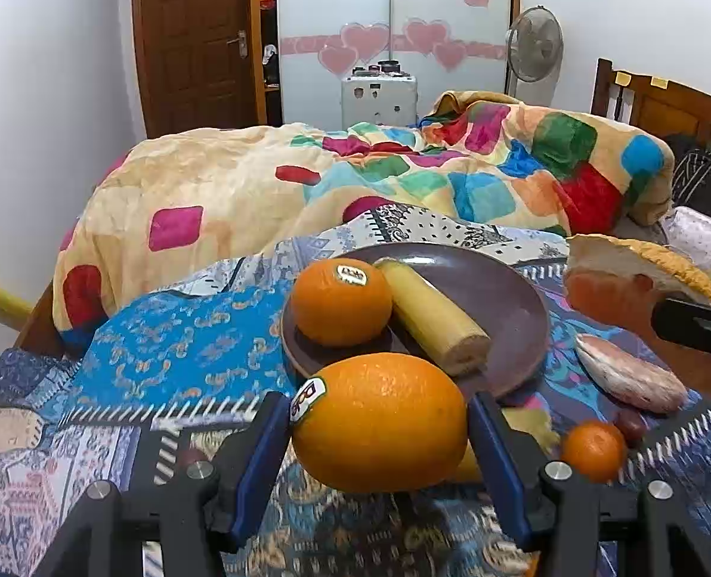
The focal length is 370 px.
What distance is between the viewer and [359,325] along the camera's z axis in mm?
228

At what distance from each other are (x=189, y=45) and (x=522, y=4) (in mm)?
2162

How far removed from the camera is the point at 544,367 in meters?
0.227

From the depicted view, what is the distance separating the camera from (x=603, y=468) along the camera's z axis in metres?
0.135

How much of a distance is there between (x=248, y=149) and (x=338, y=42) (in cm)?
135.4

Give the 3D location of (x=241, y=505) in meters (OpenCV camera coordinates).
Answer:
(-0.025, 0.046, 0.066)

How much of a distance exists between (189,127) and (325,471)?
274.0 centimetres

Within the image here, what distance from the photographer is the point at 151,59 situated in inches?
74.42

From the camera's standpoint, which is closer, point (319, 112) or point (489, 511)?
point (489, 511)

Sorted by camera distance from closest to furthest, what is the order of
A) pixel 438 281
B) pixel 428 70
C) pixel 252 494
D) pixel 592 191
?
pixel 252 494 < pixel 438 281 < pixel 592 191 < pixel 428 70

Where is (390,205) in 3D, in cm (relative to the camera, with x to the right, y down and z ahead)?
(4.6, -11.0, 47.9)

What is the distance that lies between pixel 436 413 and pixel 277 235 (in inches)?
17.67

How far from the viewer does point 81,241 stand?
20.31 inches

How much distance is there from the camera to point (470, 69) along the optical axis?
1.830 m

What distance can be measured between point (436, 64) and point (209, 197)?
1.823 m

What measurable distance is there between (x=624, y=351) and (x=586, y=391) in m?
0.046

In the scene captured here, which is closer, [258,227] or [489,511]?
[489,511]

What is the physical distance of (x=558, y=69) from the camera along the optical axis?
148.3 centimetres

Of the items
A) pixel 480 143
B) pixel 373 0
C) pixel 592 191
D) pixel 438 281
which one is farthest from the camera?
pixel 373 0

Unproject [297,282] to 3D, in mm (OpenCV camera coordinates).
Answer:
(-38, -4, 238)

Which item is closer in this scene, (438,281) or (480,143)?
(438,281)

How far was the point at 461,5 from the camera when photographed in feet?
5.209

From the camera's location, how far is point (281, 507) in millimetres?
162
